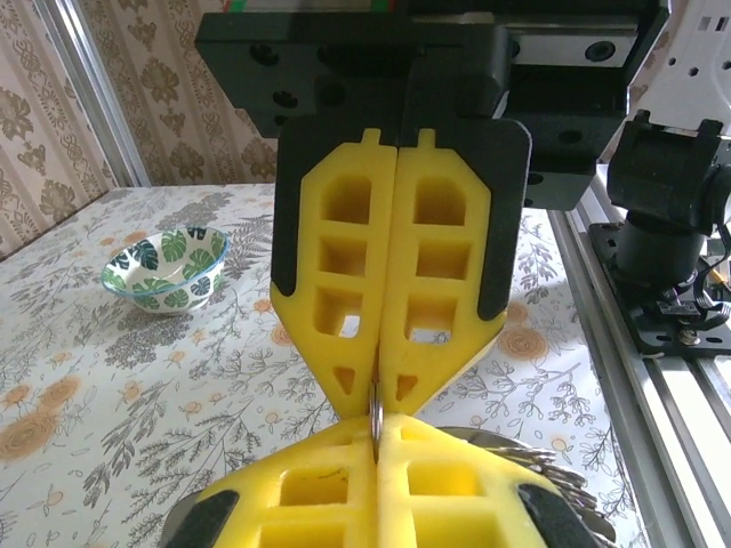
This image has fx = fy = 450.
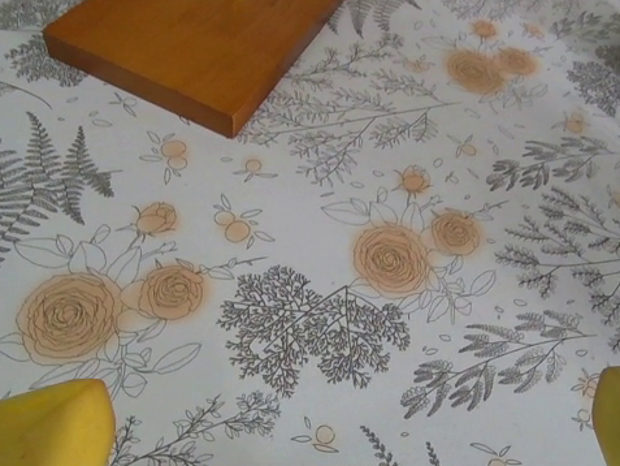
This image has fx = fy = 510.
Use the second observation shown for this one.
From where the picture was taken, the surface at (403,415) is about 21.5cm away.
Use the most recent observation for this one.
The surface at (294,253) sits 24.9cm from the camera.
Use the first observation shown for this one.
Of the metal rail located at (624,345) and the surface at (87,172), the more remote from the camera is the surface at (87,172).
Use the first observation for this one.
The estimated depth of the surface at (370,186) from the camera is 9.5cm.
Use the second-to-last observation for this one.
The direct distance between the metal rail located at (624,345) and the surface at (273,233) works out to 34.8cm.
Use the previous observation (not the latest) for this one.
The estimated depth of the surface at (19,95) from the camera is 62.5cm.
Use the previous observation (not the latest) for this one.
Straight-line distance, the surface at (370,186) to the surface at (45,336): 48.5cm.
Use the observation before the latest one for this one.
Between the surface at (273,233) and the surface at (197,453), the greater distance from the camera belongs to the surface at (197,453).
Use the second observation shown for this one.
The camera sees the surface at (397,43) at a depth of 35.0cm.
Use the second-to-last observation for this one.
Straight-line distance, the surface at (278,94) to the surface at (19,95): 72.6cm.
